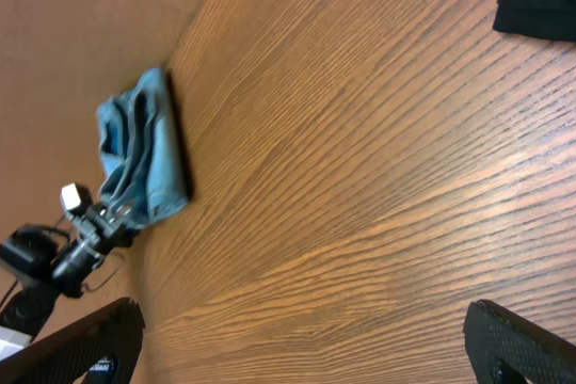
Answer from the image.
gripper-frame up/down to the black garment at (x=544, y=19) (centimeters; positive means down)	-8
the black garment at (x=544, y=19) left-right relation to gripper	right
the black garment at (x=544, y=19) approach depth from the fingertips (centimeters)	14
